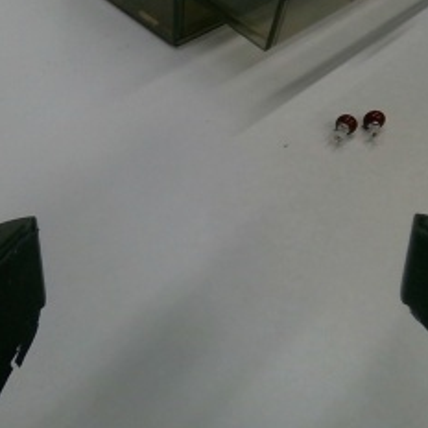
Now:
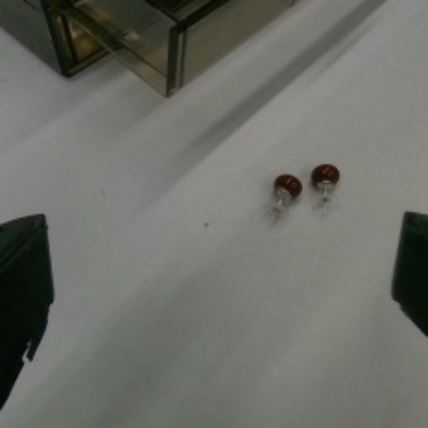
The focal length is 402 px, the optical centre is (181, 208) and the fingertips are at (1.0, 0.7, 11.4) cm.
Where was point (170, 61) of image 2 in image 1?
[274, 23]
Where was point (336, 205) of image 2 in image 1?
[381, 142]
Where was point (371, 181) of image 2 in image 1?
[408, 128]
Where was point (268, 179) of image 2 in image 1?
[330, 120]
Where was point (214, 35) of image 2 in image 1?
[301, 13]
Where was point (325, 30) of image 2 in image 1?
[371, 29]
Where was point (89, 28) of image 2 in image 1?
[205, 6]
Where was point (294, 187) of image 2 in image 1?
[351, 124]
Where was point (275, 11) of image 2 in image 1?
[339, 5]
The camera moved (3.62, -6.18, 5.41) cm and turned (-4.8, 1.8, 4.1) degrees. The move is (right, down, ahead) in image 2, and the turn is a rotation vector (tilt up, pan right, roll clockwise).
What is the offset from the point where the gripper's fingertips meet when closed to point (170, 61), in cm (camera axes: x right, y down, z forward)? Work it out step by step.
In image 1: (274, 23)
Lens distortion: small
Without the rotation = (274, 23) rotated by (4.8, -1.8, -4.1) degrees = (249, -24)
Parallax in y = -24 - 61 = -85 px
Pixels from centre = -24 - 208 = -232 px
Depth = (focal length * move down - pixels from centre * move ahead) / parallax = (402 * (-6.18) - (-232) * 5.41) / (-85) = (-2484.36 - (-1255.12)) / (-85) = -1229.24 / (-85) = 14.5 cm
Right of the camera = (x - centre x) * depth / focal length = (170 - 181) * 14.5 / 402 = -0.4 cm
Down from the camera = (y - centre y) * depth / focal length = (61 - 208) * 14.5 / 402 = -5.3 cm
Offset = (right, down, depth) - fingertips = (-0.4, -5.3, 14.5) - (1.0, 0.7, 11.4) = (-1.4, -6.0, 3.1) cm
Is that point where the fingertips would close? no
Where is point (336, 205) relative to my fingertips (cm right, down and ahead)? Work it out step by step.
In image 1: (381, 142)
Lens distortion: small
Without the rotation = (381, 142) rotated by (4.8, -1.8, -4.1) degrees = (363, 94)
Parallax in y = 94 - 205 = -111 px
Pixels from centre = 94 - 208 = -114 px
Depth = (focal length * move down - pixels from centre * move ahead) / parallax = (402 * (-6.18) - (-114) * 5.41) / (-111) = (-2484.36 - (-616.74)) / (-111) = -1867.62 / (-111) = 16.8 cm
Right of the camera = (x - centre x) * depth / focal length = (336 - 181) * 16.8 / 402 = 6.5 cm
Down from the camera = (y - centre y) * depth / focal length = (205 - 208) * 16.8 / 402 = -0.1 cm
Offset = (right, down, depth) - fingertips = (6.5, -0.1, 16.8) - (1.0, 0.7, 11.4) = (5.5, -0.8, 5.4) cm
Is that point where the fingertips would close? no
